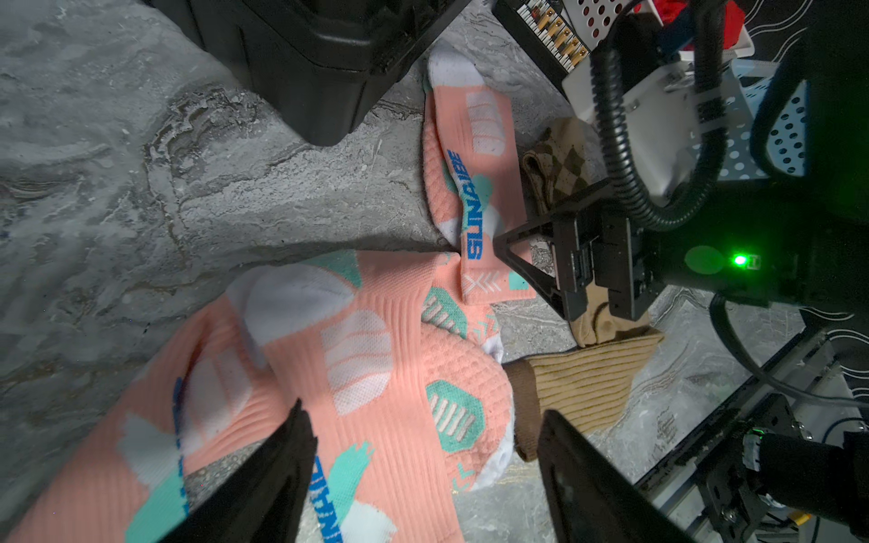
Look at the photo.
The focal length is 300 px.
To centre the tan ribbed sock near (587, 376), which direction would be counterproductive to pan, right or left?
Left.

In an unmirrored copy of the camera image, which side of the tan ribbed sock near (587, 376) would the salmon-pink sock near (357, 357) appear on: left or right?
Left.

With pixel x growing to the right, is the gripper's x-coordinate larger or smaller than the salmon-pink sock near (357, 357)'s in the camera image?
Larger.

